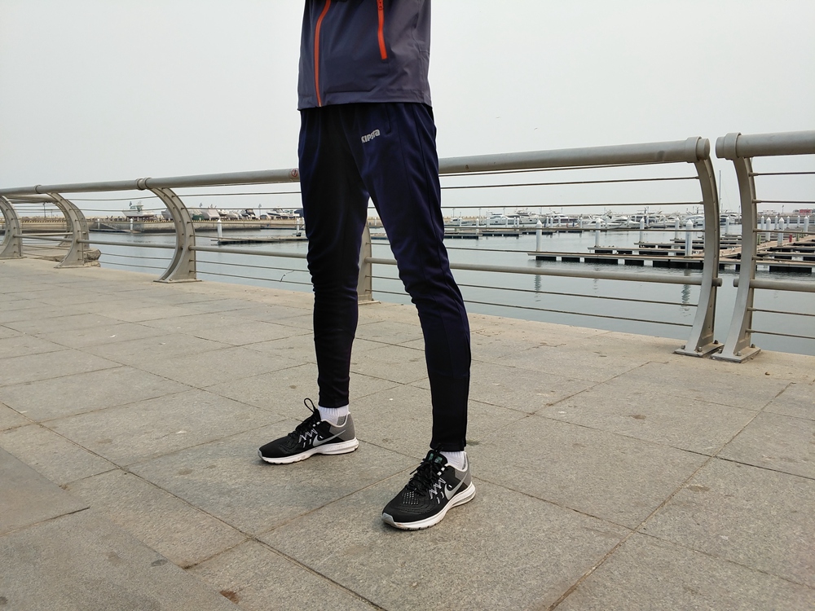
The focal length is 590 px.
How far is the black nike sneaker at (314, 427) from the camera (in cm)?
180.8
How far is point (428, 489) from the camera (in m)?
1.408
